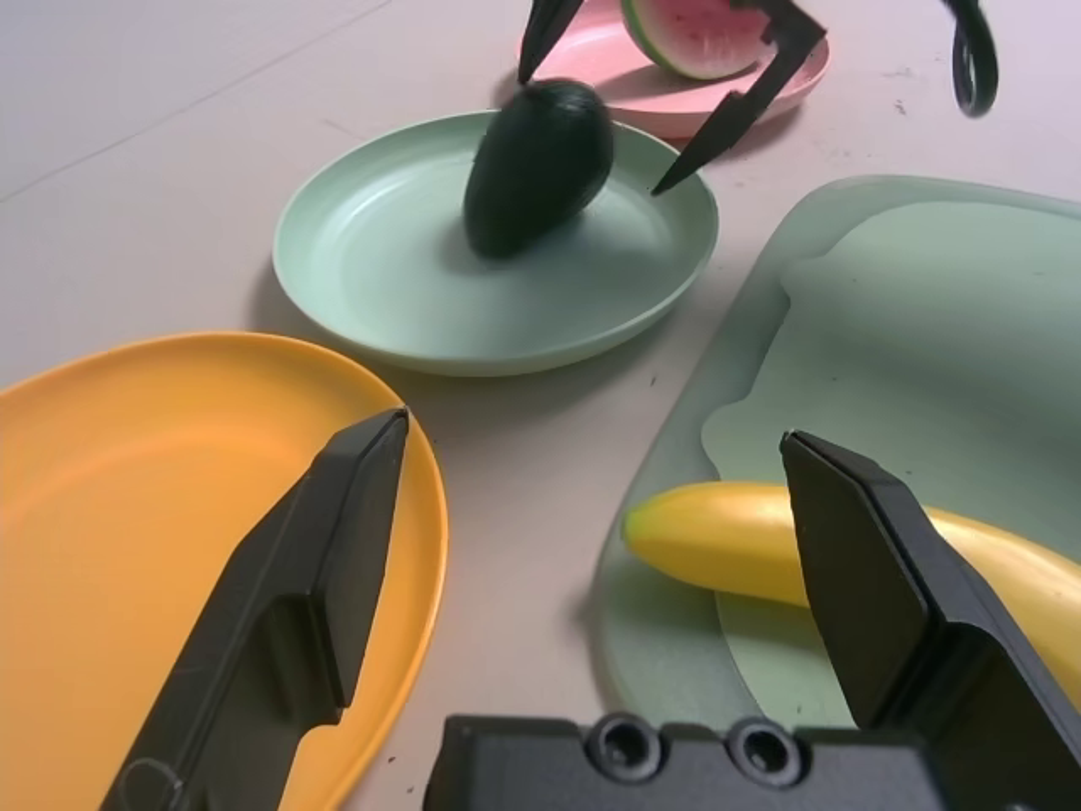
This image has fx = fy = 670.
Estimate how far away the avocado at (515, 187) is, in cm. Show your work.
True size ≈ 8.7 cm
Edge pixels: (468, 239), (598, 98)
Apparent size = √((598 − 468)² + (239 − 98)²) = 192 px
Depth = focal length × true size / apparent size = 670 × 8.7 / 192 = 30.4 cm
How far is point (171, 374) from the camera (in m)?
0.264
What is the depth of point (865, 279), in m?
0.295
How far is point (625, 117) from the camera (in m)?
0.370
